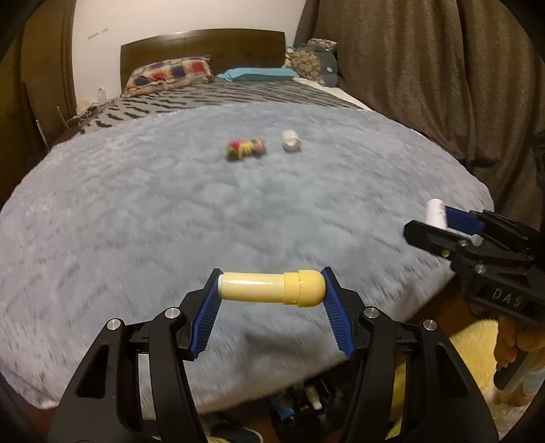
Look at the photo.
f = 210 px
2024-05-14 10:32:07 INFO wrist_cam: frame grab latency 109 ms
Which is more close to camera, point 154,311 or the yellow tube at 270,287?
Answer:
The yellow tube at 270,287 is nearer the lens.
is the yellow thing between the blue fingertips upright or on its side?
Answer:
on its side
please estimate depth for point 415,300
Give it in mm.
Answer:
I'd say 214 mm.
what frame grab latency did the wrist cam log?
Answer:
109 ms
distance from camera to point 207,285? Give it in mm.
Answer:
That's 98 mm.
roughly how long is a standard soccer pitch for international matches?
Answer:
It's about 100 to 110 metres long.
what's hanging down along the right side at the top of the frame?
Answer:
a brown curtain
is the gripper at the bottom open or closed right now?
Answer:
It's closed on a yellow bottle-like object.
